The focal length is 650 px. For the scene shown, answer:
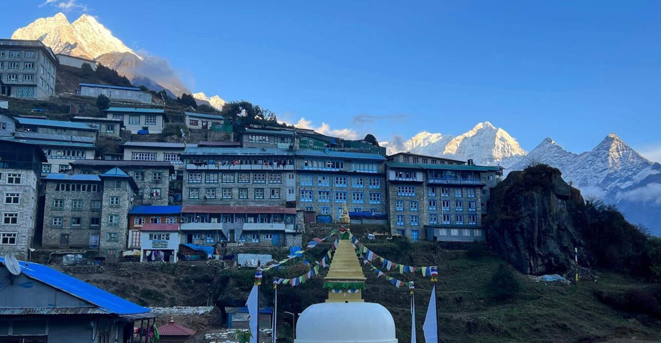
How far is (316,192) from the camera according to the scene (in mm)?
68875

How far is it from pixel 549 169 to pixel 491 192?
8.03m

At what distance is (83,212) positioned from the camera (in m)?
61.1

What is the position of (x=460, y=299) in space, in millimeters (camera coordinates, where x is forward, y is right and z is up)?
(53969, 10758, -10631)

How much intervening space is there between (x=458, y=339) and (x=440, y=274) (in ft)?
42.3

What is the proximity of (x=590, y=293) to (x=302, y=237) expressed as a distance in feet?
86.6

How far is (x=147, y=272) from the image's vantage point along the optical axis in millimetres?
54438

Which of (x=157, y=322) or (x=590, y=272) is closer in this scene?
(x=157, y=322)

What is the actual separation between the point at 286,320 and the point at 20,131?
43812mm

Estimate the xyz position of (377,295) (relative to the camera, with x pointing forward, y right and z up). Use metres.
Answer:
(52.91, 3.81, -10.09)

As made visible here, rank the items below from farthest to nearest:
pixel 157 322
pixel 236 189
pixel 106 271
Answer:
pixel 236 189, pixel 106 271, pixel 157 322

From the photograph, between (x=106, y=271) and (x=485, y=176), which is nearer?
(x=106, y=271)

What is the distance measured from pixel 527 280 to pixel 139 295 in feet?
110

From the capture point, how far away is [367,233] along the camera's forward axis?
65.8 meters

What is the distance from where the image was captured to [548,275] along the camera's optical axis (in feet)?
199

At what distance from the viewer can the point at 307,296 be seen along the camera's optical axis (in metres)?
50.1

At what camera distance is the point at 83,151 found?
71.4m

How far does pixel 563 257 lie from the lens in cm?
6188

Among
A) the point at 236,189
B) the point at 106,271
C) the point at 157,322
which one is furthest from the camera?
the point at 236,189

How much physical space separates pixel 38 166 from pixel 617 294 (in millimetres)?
51907

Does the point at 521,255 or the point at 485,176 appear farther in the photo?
the point at 485,176

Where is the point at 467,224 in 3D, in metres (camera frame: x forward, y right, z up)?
(69.94, 14.71, -5.75)

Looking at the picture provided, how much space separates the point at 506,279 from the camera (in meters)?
54.6
